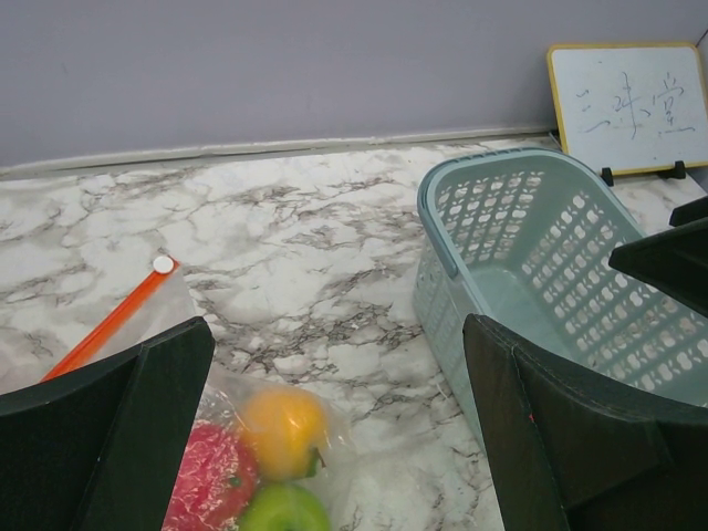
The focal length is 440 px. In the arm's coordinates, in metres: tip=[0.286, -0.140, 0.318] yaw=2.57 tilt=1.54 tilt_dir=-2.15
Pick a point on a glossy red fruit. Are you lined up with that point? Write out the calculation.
Glossy red fruit: pixel (217, 478)
Spot straight below the gripper: (318, 489)
Gap right in the image: about -0.071 m
Gap up in the image: about -0.004 m
Image right, in the arm's axes = (cos(yaw), sin(yaw)) = (cos(2.57), sin(2.57)) = (-0.841, 0.541)
Image up, in the arm's axes = (-sin(yaw), cos(yaw)) = (-0.541, -0.841)
Move = gap right * image right + gap up * image up = -0.071 * (-0.841, 0.541) + (-0.004) * (-0.541, -0.841) = (0.062, -0.035) m
Goal = tip + move = (0.286, -0.140) + (0.062, -0.035) = (0.348, -0.175) m
Length of the move = sqrt(0.062^2 + (-0.035)^2) = 0.071 m
Lined up (within 0.02 m)? 0.071 >= 0.02, so no
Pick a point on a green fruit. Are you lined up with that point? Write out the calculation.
Green fruit: pixel (281, 508)
Spot straight below the gripper: (318, 489)
Gap right in the image: about -0.027 m
Gap up in the image: about -0.017 m
Image right, in the arm's axes = (cos(yaw), sin(yaw)) = (cos(2.57), sin(2.57)) = (-0.841, 0.541)
Image up, in the arm's axes = (-sin(yaw), cos(yaw)) = (-0.541, -0.841)
Move = gap right * image right + gap up * image up = -0.027 * (-0.841, 0.541) + (-0.017) * (-0.541, -0.841) = (0.032, 0.000) m
Goal = tip + move = (0.286, -0.140) + (0.032, 0.000) = (0.318, -0.140) m
Length of the move = sqrt(0.032^2 + 0.000^2) = 0.032 m
Lined up (within 0.02 m)? 0.032 >= 0.02, so no
